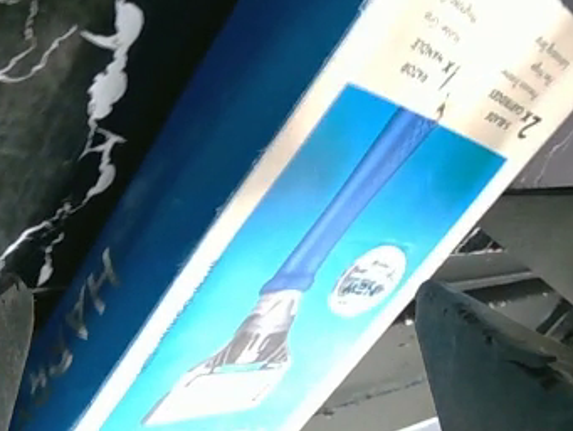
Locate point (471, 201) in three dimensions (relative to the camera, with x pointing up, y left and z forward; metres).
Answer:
(0.005, -0.057, 0.208)

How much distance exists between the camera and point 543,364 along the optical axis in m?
0.096

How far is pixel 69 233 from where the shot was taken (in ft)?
0.555

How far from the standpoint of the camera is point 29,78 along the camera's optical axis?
0.134 m

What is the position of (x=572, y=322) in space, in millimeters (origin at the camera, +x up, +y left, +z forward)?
(-79, -212, 504)

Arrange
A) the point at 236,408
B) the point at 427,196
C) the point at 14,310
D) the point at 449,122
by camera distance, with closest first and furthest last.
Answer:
the point at 14,310
the point at 449,122
the point at 427,196
the point at 236,408

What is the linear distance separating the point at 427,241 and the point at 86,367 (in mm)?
110

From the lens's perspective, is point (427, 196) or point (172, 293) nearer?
point (172, 293)

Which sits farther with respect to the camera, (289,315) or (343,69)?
(289,315)

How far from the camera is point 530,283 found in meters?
0.443

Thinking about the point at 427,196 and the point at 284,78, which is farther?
the point at 427,196

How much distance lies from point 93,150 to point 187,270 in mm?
37

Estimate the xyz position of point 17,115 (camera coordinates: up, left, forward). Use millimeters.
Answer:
(22, 58, 138)

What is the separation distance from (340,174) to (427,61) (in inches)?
1.29

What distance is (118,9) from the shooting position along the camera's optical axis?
5.33 inches

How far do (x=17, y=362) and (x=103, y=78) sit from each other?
0.064 meters

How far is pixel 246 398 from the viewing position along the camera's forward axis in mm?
214

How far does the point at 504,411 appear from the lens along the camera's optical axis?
10.5cm

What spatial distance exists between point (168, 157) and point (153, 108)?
1.3cm

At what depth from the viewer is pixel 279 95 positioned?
0.137m

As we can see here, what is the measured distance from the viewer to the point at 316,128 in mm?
144

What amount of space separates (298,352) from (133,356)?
66mm

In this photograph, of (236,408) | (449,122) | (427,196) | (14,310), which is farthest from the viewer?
(236,408)
